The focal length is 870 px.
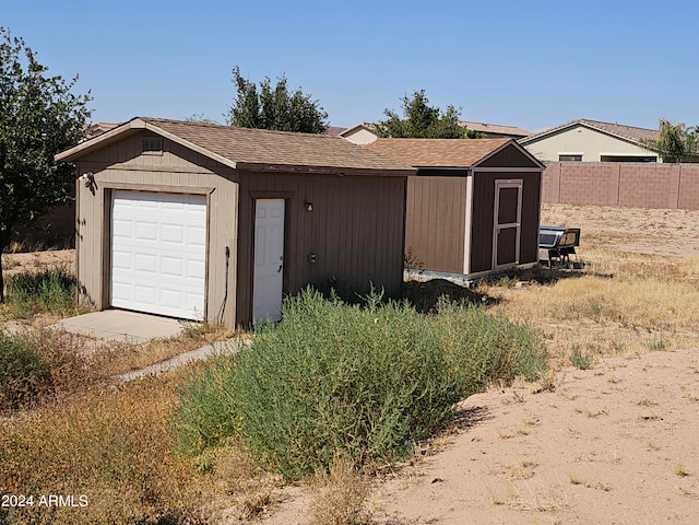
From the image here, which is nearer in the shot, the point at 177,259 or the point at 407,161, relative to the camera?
the point at 177,259

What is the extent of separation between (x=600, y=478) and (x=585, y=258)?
20.1 m

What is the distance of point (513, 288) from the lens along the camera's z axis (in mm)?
19062

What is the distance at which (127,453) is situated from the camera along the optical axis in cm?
670

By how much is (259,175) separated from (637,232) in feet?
85.5

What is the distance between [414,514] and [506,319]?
177 inches

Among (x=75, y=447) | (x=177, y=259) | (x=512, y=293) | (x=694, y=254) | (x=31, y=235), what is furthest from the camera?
(x=694, y=254)

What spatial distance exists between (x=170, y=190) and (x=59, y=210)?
41.5ft

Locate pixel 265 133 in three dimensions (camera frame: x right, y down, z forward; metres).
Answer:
(-1.52, -2.34, 15.85)

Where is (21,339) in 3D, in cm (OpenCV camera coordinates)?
(-366, 86, 970)

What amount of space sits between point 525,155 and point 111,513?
16.7m

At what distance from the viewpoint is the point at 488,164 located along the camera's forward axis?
19.2 m

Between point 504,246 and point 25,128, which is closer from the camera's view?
point 25,128

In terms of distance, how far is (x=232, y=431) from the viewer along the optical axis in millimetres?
7312

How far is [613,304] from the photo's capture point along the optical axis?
657 inches

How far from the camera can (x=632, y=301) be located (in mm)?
16781

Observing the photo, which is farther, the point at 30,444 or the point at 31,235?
the point at 31,235

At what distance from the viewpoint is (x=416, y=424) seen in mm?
7164

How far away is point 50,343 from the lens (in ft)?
32.6

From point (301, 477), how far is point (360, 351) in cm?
112

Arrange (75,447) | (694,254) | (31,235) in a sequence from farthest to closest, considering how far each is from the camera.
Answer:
(694,254) > (31,235) > (75,447)

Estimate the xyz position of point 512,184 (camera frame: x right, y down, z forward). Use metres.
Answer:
(3.81, -1.82, 20.28)

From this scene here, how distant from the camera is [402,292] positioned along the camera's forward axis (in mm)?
17406
